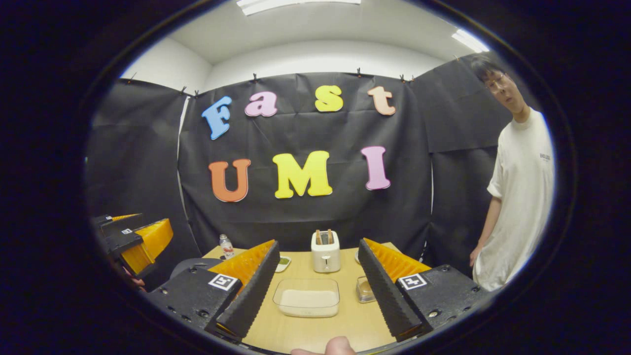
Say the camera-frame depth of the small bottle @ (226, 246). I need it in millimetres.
about 636 mm

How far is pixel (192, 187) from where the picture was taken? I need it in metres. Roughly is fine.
about 0.80 m

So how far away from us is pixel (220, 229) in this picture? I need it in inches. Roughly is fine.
about 34 in

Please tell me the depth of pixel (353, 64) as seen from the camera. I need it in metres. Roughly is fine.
about 0.98 m

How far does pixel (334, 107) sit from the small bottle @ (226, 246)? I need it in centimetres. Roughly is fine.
about 116 cm

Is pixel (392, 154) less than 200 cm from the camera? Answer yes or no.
yes

